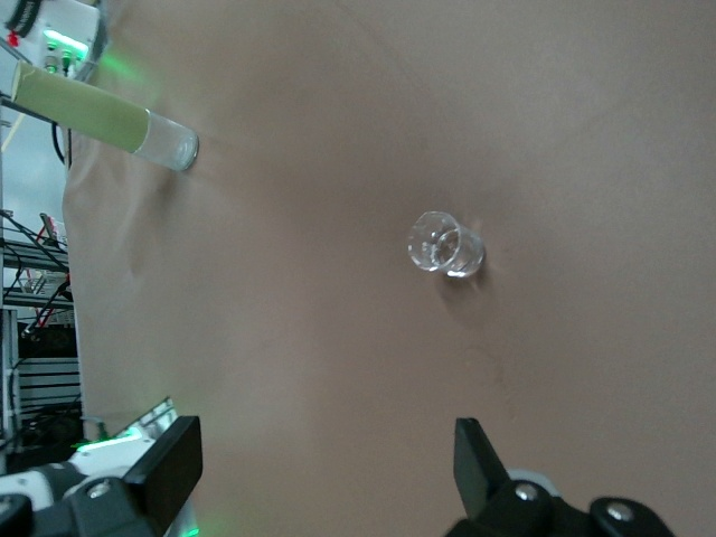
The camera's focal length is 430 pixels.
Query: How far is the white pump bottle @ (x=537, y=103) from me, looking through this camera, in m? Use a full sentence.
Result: I don't see the white pump bottle anywhere in the frame.
Query: What is the distance between the spot at (x=273, y=160) and the spot at (x=640, y=138), measured point to point, in m? Use a full sentence.
Result: The distance separating the spot at (x=273, y=160) and the spot at (x=640, y=138) is roughly 0.417 m.
Query: From the camera's point of view, is the cup @ (x=446, y=245) more than 0.6 m away? (Y/N)
Result: N.
